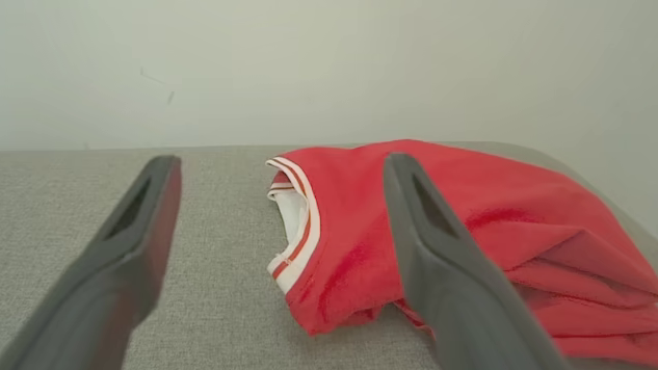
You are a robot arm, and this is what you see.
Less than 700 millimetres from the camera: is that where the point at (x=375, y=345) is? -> yes
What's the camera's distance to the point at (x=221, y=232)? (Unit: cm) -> about 36.2 centimetres
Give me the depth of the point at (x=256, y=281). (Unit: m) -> about 0.322 metres
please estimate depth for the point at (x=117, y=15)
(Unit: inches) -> about 22.4 inches
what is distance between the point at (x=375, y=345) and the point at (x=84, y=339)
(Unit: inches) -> about 9.3 inches
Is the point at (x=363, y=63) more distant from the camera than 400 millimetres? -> yes
